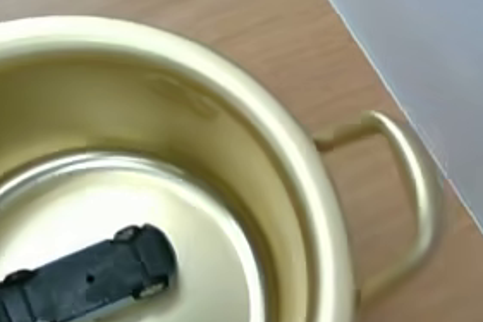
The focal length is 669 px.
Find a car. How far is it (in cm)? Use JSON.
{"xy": [81, 283], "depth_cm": 23.9}
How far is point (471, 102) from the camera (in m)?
0.242
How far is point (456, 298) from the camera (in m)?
0.271
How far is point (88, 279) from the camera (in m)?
0.240
